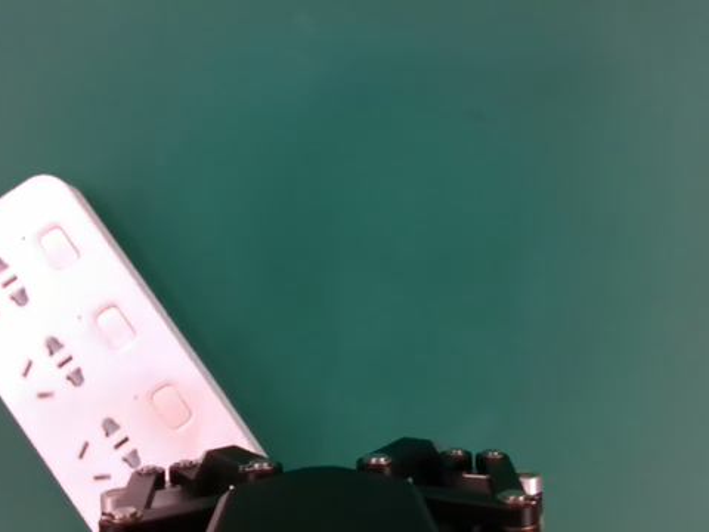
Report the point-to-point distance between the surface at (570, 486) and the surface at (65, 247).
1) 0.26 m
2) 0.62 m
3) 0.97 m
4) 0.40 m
1

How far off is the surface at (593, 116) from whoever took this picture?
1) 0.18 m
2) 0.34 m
2

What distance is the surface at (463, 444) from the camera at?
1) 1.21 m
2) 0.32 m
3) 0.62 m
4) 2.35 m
2

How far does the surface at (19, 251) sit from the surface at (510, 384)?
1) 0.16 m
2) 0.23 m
2

